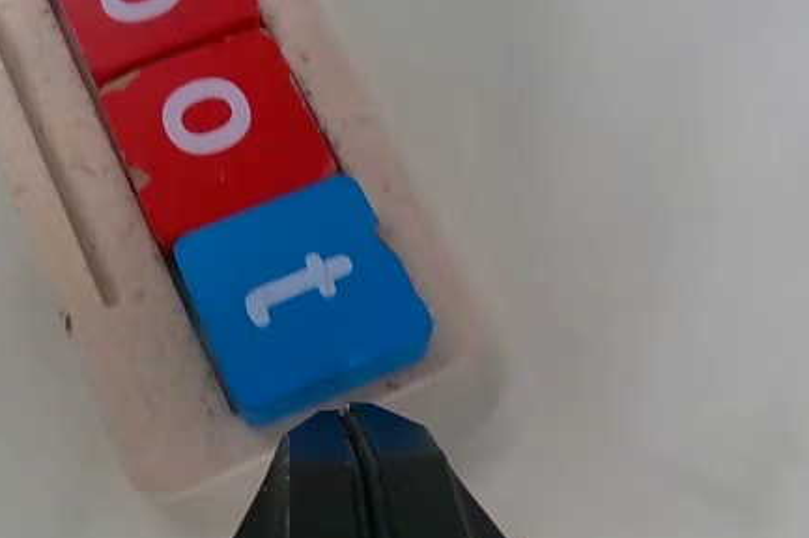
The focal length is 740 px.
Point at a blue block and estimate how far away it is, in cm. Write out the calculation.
Position in the image: (309, 307)
Endpoints: (204, 339), (397, 257)
Size in the image = √((397 − 204)² + (339 − 257)²) = 210 px
Physical size ≈ 3.1 cm
Depth = focal length × physical size ÷ size in the image = 740 × 3.1 ÷ 210 = 10.9 cm
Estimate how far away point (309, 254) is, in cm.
11.1
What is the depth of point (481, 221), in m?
0.122
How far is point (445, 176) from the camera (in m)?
0.124
